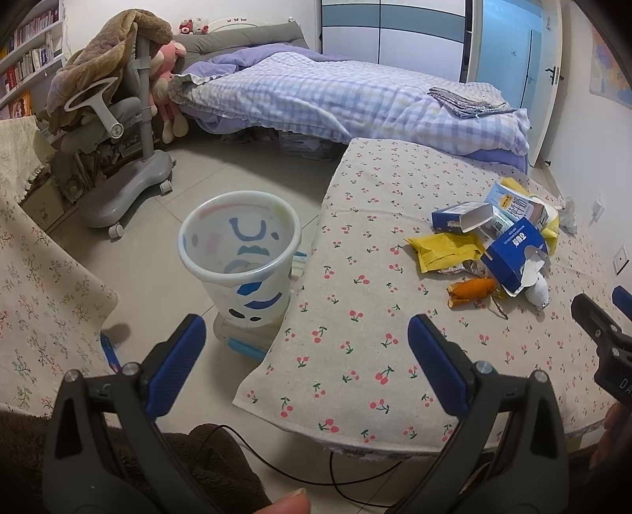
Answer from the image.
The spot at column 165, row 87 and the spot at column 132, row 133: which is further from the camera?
That would be the spot at column 132, row 133.
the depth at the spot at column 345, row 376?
About 19 cm.
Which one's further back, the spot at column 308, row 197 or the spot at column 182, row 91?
The spot at column 182, row 91, it's more distant.
